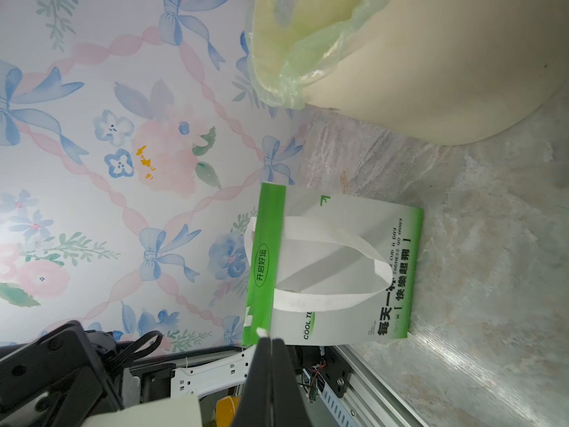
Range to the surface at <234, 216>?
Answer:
722 mm
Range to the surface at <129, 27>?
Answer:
507 mm
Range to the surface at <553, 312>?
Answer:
272 mm
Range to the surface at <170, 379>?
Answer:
467 mm
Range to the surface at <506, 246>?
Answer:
310 mm
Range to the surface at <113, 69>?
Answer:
508 mm
